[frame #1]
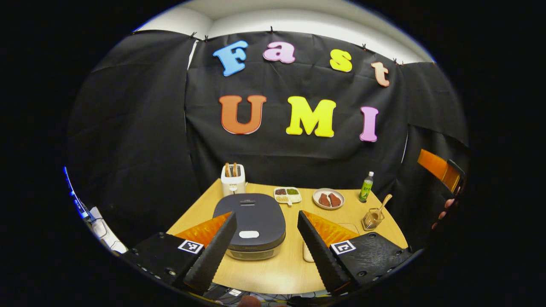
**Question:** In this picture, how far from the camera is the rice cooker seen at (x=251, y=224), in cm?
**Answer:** 32 centimetres.

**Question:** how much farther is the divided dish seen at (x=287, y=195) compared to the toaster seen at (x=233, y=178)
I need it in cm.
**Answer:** 13 centimetres.

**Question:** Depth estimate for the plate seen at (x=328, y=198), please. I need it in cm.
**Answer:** 70 centimetres.

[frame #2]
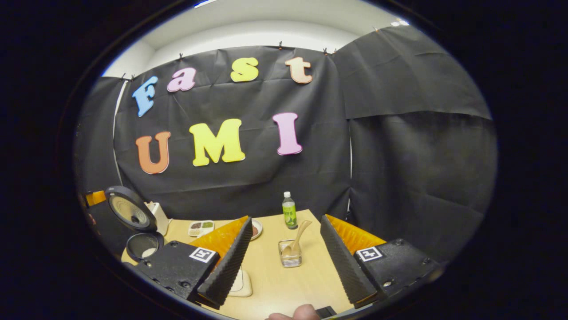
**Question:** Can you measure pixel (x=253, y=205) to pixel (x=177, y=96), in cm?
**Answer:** 105 centimetres.

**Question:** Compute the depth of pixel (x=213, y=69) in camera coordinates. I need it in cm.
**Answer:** 70 centimetres.

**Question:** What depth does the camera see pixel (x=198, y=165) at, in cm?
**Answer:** 80 centimetres.

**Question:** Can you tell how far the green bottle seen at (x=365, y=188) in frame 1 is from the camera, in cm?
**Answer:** 64 centimetres.

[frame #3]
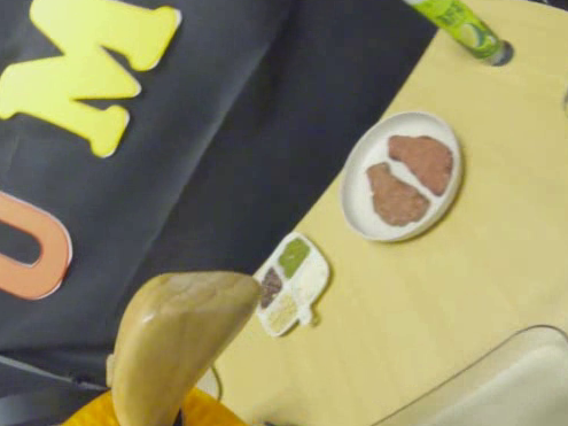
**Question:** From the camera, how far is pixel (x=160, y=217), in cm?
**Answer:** 75 centimetres.

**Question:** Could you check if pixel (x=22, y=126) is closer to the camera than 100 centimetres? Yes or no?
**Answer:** Yes.

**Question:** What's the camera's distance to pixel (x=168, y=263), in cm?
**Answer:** 81 centimetres.

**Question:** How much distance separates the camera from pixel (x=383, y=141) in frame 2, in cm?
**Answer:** 69 centimetres.

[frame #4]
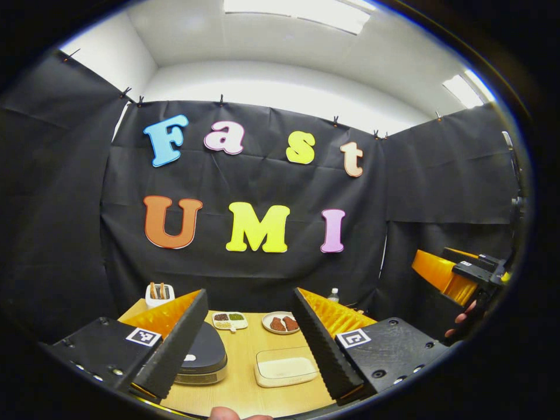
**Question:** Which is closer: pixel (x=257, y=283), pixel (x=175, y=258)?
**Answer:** Pixel (x=175, y=258).

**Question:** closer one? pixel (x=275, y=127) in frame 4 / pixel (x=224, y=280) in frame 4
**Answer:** Pixel (x=224, y=280) in frame 4.

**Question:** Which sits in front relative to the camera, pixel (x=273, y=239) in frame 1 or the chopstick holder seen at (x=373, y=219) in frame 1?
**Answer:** Pixel (x=273, y=239) in frame 1.

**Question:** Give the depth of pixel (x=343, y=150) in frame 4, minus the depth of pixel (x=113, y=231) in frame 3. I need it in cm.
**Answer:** 34 centimetres.

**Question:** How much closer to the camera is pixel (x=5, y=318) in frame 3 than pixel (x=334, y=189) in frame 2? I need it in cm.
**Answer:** 31 centimetres.

